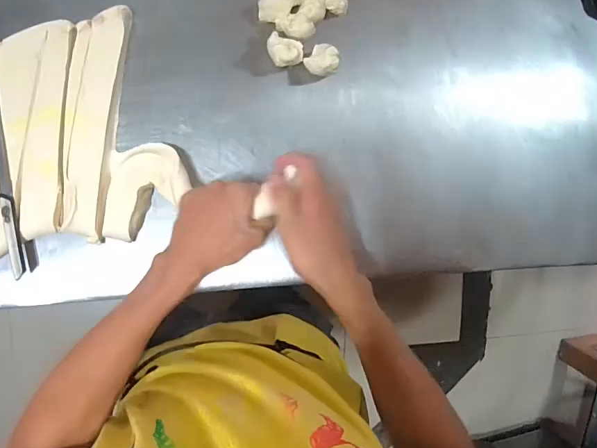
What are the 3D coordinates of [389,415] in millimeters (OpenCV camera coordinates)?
(96, 183, 386)

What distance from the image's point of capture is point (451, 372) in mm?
1576

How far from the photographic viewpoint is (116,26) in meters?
0.509

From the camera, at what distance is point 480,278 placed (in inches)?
62.01

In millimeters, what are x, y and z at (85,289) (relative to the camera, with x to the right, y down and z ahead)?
(-292, 85, 530)

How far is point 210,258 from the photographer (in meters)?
0.390

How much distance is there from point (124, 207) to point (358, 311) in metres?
0.311

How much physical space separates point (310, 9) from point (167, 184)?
1.057 feet

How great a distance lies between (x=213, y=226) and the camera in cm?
40.1

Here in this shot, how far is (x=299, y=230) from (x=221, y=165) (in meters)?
0.204

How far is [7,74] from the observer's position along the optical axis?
48.3cm

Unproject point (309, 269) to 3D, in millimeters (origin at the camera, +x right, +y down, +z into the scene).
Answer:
(11, 42, 399)

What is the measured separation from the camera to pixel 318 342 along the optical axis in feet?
1.748

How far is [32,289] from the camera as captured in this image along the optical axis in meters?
0.509

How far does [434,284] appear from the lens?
152.2cm
